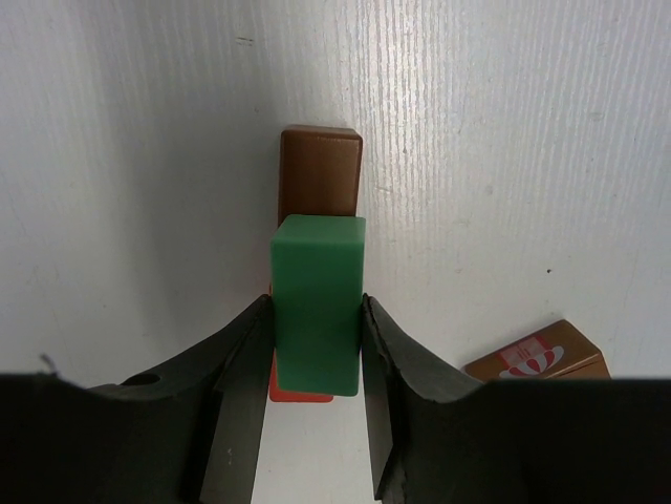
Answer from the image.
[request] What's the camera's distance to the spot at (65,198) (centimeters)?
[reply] 17.7 cm
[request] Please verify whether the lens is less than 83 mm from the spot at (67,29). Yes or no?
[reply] no
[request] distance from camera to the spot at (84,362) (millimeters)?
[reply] 208 mm
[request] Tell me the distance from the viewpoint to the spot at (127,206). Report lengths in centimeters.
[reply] 18.0 cm
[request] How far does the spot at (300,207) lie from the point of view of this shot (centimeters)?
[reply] 15.5 cm
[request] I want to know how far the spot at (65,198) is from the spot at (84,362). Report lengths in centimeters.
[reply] 8.6 cm
